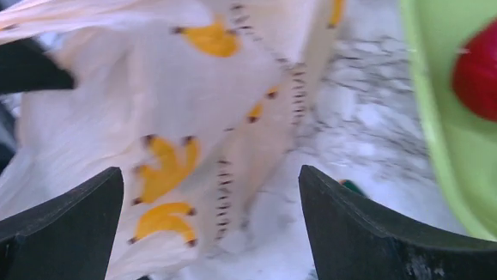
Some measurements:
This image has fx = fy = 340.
<question>Is the strip of image to the left of the red fruit at pixel <475, 73> wider than the strip to its right? Return JSON.</question>
<answer>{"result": "yes"}</answer>
<question>As a diptych made by cutting this image in two, which panel shows the red fruit at pixel <475, 73>, left or right? Return JSON.</question>
<answer>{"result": "right"}</answer>
